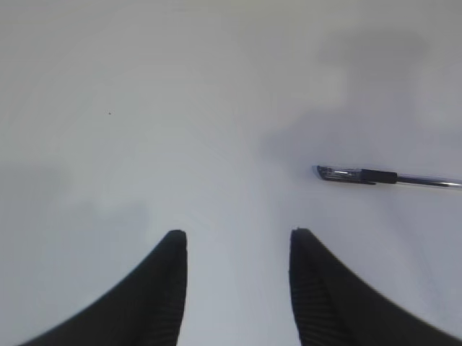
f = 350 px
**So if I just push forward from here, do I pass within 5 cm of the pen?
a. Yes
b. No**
b

